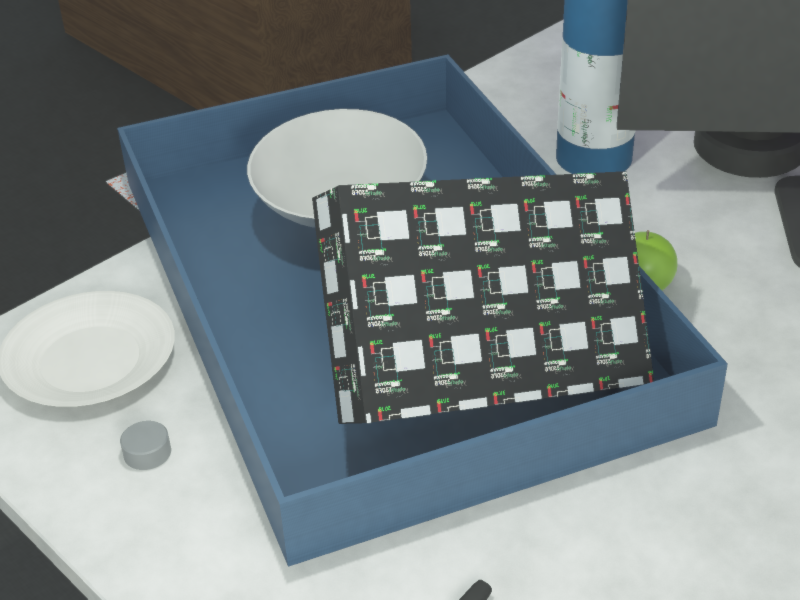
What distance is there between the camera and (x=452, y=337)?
103.3 cm

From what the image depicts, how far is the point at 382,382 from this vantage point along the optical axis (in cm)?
100.2

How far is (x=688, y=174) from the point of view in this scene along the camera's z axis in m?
1.437

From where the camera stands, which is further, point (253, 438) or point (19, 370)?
point (19, 370)

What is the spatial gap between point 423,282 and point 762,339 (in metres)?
0.383

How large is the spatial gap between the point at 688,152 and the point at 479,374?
1.836ft

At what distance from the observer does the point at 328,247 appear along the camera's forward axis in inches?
40.56

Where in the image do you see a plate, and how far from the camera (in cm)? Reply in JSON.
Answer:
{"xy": [86, 348], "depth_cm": 123.0}

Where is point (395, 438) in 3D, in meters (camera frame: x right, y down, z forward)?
(-0.004, 0.123, 1.123)

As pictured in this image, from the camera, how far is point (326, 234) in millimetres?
1032

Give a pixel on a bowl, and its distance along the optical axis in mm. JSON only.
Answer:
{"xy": [331, 158], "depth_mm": 1364}

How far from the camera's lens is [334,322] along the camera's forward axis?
1.032 metres

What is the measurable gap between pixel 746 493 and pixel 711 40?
441 millimetres

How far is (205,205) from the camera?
141.2 cm

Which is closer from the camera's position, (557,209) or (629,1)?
(557,209)

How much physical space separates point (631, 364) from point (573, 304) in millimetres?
78

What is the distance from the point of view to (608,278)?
3.629ft

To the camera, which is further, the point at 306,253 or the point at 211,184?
the point at 211,184

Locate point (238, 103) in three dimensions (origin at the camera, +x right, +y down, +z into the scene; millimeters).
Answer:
(-184, -223, 1441)
